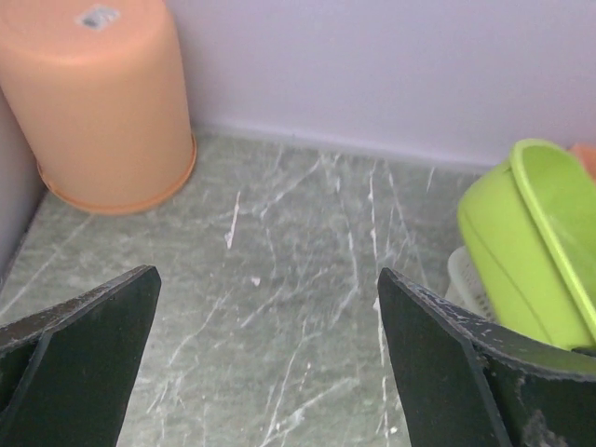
Taking depth into account, what's the distance between the surface at (41, 405) and the surface at (202, 180), in inches? -> around 23 inches
From this vantage point, how far off is the surface at (277, 179), in inches? -> around 27 inches
What depth would a depth sensor at the camera report for the surface at (161, 291), in inches? -> around 21 inches
Please identify which of the surface at (426, 182) and the surface at (41, 405) is nearest the camera. -> the surface at (41, 405)
Give me the depth of the surface at (202, 180). (Unit: inches) -> around 26 inches
